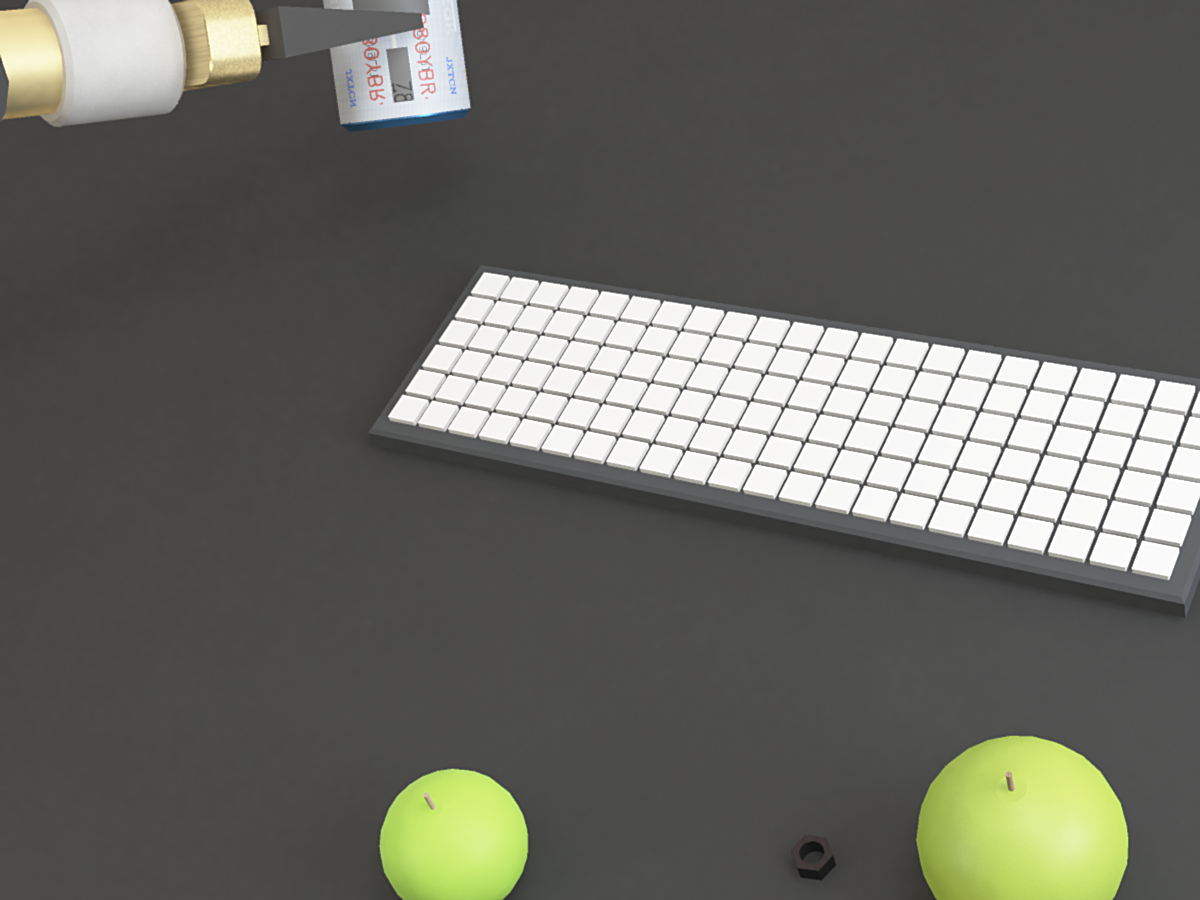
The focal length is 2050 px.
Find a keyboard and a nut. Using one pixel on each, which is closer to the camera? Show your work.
Keyboard: pixel (821, 431), depth ≈ 100.1 cm
Nut: pixel (809, 847), depth ≈ 86.3 cm
Comparison: 86.3 < 100.1
Closer: nut
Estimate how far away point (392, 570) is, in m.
1.03
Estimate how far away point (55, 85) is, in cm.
102.0
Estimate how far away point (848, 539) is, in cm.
96.4
